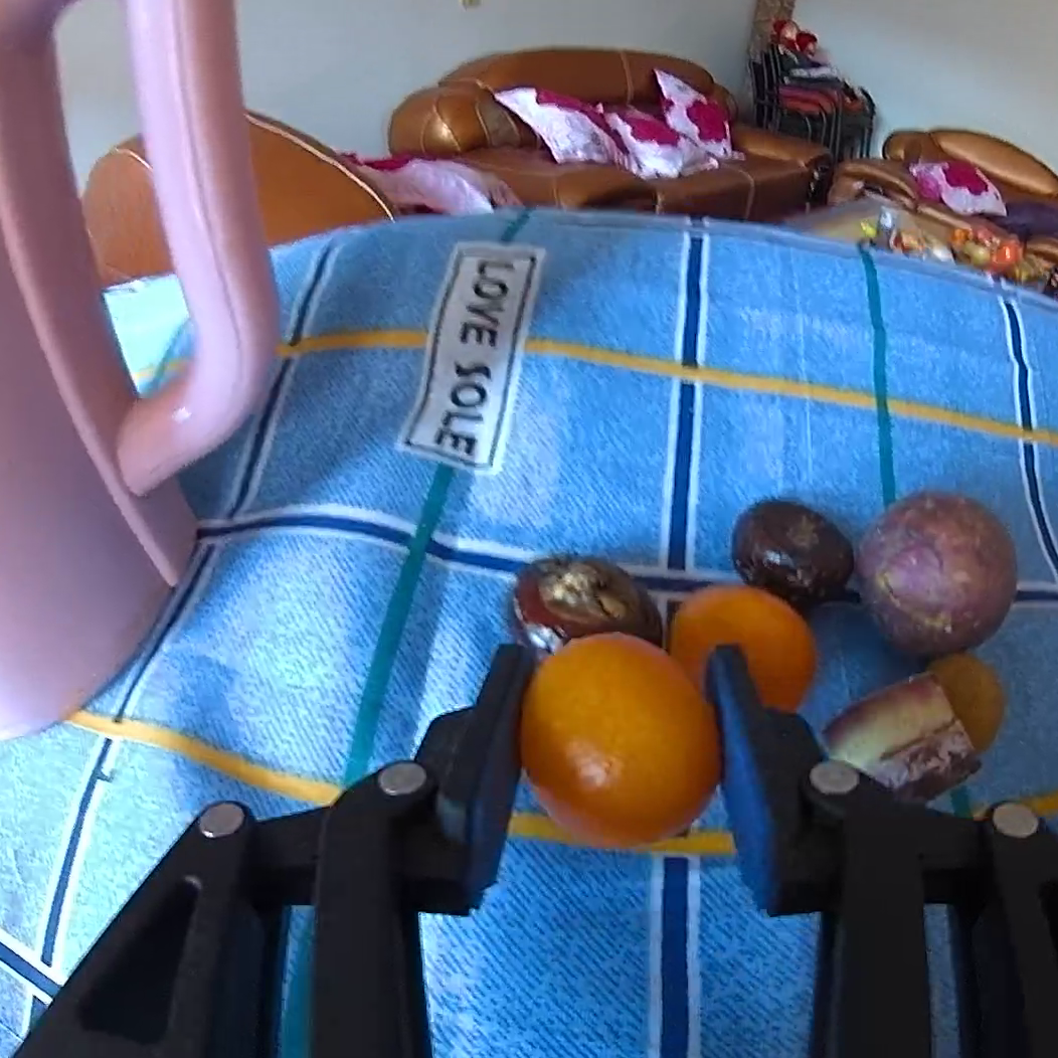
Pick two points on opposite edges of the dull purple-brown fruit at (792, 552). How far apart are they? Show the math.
Real span ≈ 3.7 cm
Edge pixels: (735, 524), (848, 580)
Span in pixels = √((848 − 735)² + (580 − 524)²) = 126 px
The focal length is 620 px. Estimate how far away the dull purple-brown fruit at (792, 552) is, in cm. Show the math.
Distance from the camera = focal length × real span / span in pixels = 620 × 3.7 / 126 = 18.2 cm
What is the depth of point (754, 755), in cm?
8.4
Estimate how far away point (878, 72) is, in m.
3.027
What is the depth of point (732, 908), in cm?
11.4
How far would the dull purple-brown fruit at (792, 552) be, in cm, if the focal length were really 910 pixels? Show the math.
Distance from the camera = focal length × real span / span in pixels = 910 × 3.7 / 126 = 26.7 cm
